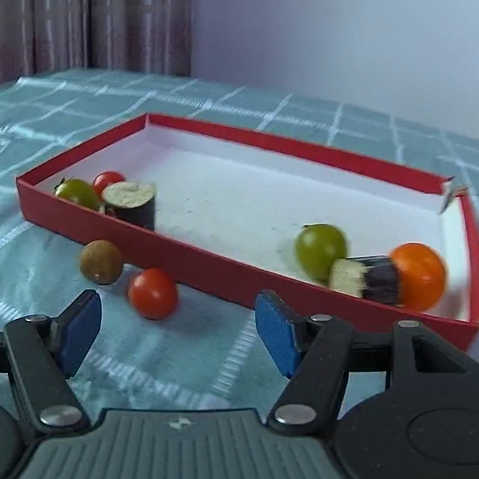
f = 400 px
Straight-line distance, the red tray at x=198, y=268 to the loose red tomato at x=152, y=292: 3.0 centimetres.
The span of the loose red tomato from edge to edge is 2.6 centimetres.
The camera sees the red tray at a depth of 21.8 centimetres.
